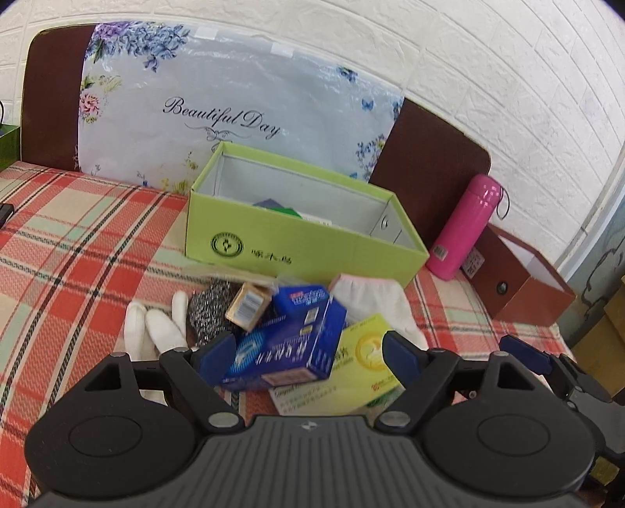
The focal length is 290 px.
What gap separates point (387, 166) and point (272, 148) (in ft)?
0.589

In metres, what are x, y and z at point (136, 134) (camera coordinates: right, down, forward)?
(-0.257, -0.195, 0.347)

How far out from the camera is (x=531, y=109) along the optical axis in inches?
14.59

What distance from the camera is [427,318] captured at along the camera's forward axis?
388 millimetres

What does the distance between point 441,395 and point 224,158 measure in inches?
15.96

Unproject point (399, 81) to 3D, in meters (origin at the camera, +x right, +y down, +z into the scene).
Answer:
(0.137, -0.275, 0.359)

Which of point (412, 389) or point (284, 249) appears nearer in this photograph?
point (412, 389)

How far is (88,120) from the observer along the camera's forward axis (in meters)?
0.312

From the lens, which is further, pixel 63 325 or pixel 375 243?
pixel 375 243

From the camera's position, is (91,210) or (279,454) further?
(91,210)

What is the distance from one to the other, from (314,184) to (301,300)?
233 mm

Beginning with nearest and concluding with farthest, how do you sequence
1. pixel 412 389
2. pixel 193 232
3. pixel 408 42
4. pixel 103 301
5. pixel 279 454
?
pixel 279 454 → pixel 412 389 → pixel 103 301 → pixel 193 232 → pixel 408 42

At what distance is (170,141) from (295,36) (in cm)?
23.5

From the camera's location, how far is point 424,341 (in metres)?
0.300

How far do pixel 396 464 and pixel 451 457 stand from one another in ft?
0.038

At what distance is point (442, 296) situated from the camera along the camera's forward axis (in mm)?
439

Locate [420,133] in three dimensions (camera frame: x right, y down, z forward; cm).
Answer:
(17.4, -20.3, 39.2)

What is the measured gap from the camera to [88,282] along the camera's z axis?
0.769ft

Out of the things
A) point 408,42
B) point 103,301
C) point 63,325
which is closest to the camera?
point 63,325

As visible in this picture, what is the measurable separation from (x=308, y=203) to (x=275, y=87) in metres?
0.185

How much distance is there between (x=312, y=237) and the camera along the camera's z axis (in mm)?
301

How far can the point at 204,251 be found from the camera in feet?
1.007

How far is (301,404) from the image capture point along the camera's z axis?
21.0 centimetres
